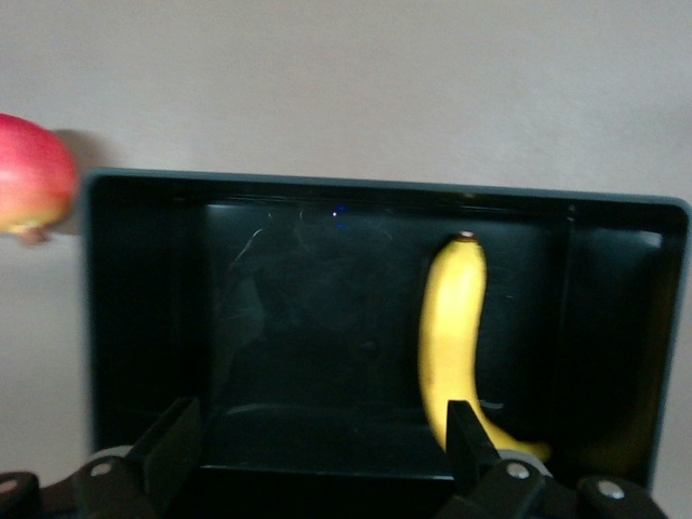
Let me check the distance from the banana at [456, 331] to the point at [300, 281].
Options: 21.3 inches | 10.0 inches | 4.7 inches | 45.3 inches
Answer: 4.7 inches
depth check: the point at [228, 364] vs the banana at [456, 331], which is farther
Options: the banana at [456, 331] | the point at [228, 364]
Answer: the point at [228, 364]
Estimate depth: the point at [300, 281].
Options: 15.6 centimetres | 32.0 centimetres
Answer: 32.0 centimetres
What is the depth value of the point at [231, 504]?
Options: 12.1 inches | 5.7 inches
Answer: 12.1 inches
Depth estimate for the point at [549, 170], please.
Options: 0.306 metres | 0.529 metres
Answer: 0.306 metres
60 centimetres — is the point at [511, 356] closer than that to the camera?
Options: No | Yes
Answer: Yes
